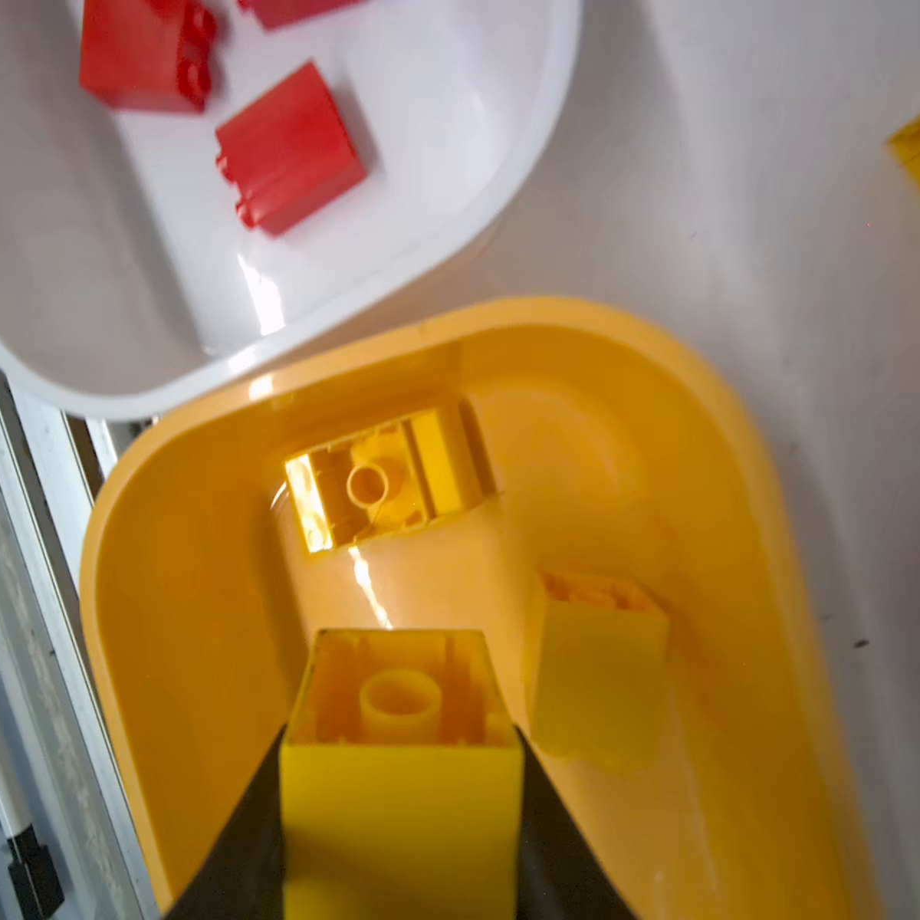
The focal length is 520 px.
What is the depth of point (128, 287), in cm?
18.6
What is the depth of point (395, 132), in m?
0.170
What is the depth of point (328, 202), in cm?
17.3
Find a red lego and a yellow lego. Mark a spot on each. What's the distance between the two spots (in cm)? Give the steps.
Red lego: at (289, 161), depth ≈ 16.4 cm
Yellow lego: at (402, 749), depth ≈ 6.2 cm
Offset in the image plane ≈ 12.5 cm
Depth offset = 16.4 − 6.2 = 10.2 cm
Distance = √(offset in the image plane² + depth offset²) = √(12.5² + 10.2²) = 16.1 cm
